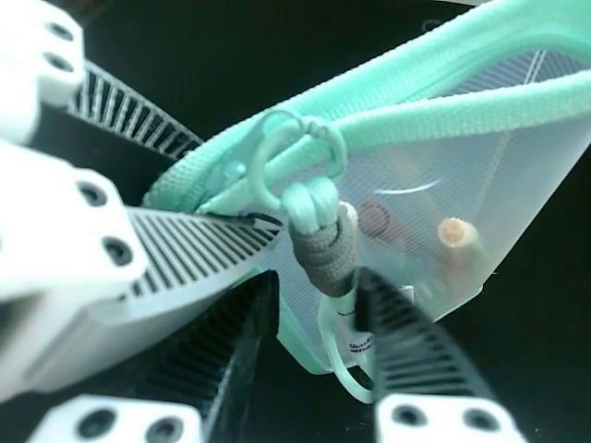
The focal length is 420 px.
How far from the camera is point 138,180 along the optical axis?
0.391 ft

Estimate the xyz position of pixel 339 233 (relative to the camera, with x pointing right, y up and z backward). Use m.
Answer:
(0.010, -0.003, -0.118)

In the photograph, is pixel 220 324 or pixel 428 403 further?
pixel 220 324

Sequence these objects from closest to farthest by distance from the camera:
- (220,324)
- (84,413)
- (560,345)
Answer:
(84,413)
(220,324)
(560,345)

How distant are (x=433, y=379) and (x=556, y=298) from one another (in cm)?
22.0

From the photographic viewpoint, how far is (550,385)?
0.238m

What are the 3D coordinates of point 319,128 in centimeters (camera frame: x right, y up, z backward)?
(0.4, 2.3, -10.4)

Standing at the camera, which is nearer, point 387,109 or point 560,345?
point 387,109

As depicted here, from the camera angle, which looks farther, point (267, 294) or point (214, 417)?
point (267, 294)

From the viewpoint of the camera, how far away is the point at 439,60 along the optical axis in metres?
0.112

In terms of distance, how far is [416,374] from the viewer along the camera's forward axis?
89mm

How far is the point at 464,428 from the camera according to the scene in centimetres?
7.3

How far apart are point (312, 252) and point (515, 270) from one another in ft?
0.704

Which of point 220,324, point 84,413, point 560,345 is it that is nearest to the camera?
point 84,413

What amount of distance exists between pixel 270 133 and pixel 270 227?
0.113 ft

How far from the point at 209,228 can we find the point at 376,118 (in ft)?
0.170

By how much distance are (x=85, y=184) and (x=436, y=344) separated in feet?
0.259

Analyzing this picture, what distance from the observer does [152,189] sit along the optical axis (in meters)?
0.121

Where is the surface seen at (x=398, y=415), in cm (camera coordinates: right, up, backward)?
(1.7, -3.6, -7.7)

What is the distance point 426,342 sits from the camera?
0.317 feet

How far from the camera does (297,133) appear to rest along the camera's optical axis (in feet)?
0.343

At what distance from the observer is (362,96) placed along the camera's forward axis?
0.364ft
